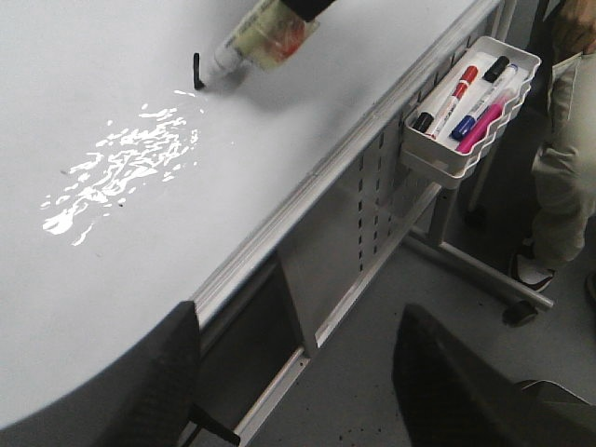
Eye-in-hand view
Operator: In the image seen by the wrist camera, must the arm shift upward or downward to aim at the white-and-yellow marker at x=251, y=41?
Robot: up
Operator: Is the gripper to the left of the short black stroke at x=197, y=70 in the image? Return a boolean.
Robot: false
Operator: Left or right of the claw is the white-and-yellow marker at x=251, y=41?
Robot: left
Operator: How big a vertical shift, in the gripper's own frame, aims the gripper at the short black stroke at x=197, y=70? I need it in centimeters.
Robot: 5.0 up
Operator: How far off is the white-and-yellow marker at x=251, y=41 from whoever took this picture? I need it in centimeters. Leave out the unit.
Robot: 26.4
